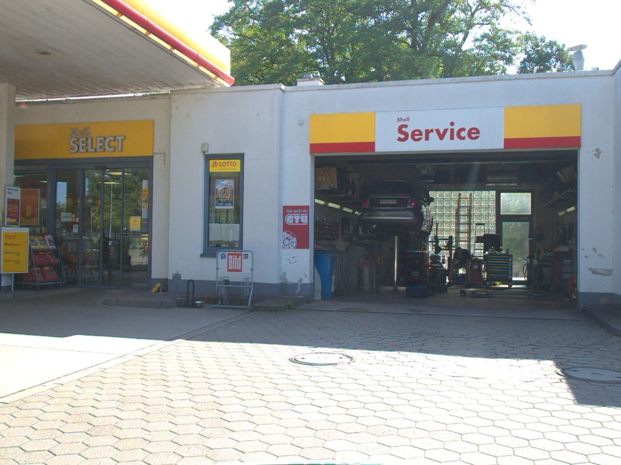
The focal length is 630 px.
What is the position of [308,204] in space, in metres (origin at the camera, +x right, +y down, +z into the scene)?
(-0.05, -0.58, 13.67)

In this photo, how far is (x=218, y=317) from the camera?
36.5 ft

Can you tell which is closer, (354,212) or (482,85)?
(482,85)

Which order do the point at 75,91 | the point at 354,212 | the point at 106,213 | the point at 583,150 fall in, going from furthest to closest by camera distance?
the point at 106,213 → the point at 354,212 → the point at 75,91 → the point at 583,150

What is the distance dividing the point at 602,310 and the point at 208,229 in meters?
8.10

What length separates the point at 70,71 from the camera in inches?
516

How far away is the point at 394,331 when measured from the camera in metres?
9.54

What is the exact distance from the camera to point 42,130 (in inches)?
603

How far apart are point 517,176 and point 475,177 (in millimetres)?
1314

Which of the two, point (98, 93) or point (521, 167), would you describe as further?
point (521, 167)

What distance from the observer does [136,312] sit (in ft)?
38.8

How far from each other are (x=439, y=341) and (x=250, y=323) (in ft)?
10.2

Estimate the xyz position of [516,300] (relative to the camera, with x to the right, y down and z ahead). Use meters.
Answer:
(4.75, 1.49, 14.54)

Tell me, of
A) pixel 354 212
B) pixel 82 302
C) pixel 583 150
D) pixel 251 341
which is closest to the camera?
pixel 251 341

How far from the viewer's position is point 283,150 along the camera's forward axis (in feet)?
45.1

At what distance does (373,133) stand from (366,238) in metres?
7.09

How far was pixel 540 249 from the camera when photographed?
19719mm

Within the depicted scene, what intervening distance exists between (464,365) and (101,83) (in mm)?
10578

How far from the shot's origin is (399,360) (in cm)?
739

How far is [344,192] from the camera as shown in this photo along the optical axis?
51.6 ft

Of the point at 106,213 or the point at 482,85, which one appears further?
the point at 106,213

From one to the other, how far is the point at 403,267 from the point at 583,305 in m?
8.47

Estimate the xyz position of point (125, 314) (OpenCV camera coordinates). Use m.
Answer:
(-3.39, 1.43, 11.43)
